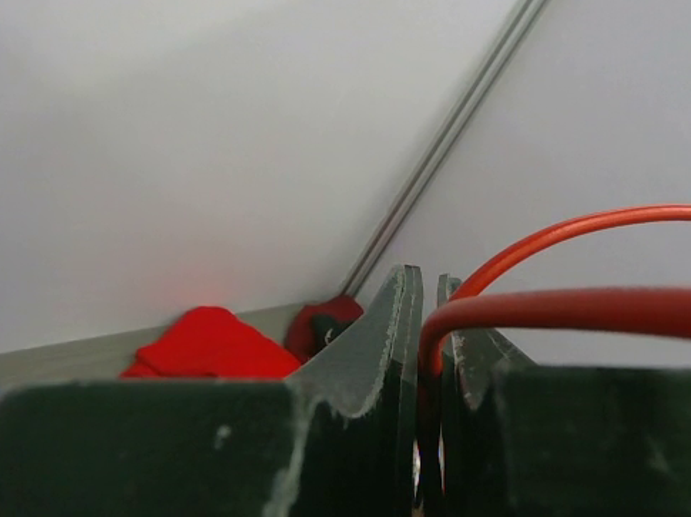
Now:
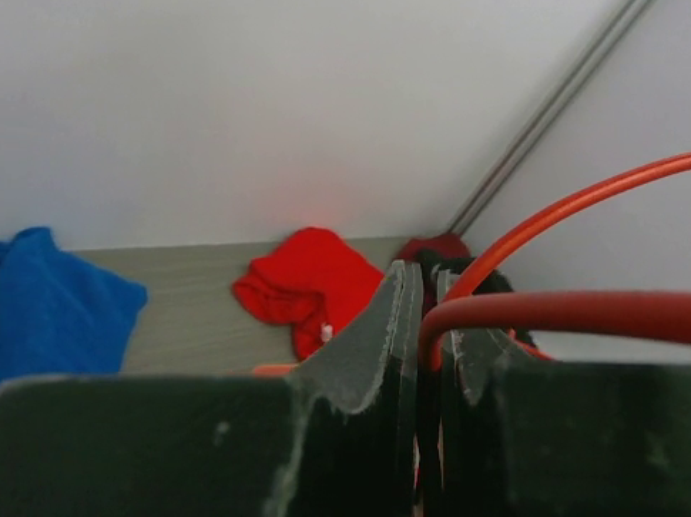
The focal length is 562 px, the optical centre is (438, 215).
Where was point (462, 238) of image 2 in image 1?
[355, 299]
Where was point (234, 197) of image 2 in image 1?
[115, 287]
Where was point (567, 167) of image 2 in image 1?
[444, 224]
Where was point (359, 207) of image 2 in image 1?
[248, 281]
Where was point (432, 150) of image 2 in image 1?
[315, 220]
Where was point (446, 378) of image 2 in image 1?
on the gripper
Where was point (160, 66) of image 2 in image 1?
[26, 172]
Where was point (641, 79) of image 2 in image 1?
[499, 142]
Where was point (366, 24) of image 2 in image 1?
[236, 116]
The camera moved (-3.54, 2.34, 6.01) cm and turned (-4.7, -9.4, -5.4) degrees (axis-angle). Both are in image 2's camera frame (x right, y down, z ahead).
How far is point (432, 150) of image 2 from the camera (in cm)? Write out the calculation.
Match in image 1: (315, 220)
Lens distortion: small
With the camera's turn undone = (315, 220) rotated by (4.7, 9.4, 5.4) degrees = (411, 167)
Parallax in x = 411 - 432 = -21 px
Pixels from centre = 411 - 438 = -27 px
Depth = (focal length · move right - pixels from centre · move ahead) / parallax = (562 · (-3.54) - (-27) · 6.01) / (-21) = (-1989.48 - (-162.27)) / (-21) = -1827.21 / (-21) = 87.0 cm
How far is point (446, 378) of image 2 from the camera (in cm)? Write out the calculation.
Match in image 1: it moves with the camera, so can't triangulate
Estimated depth ≈ 8.0 cm
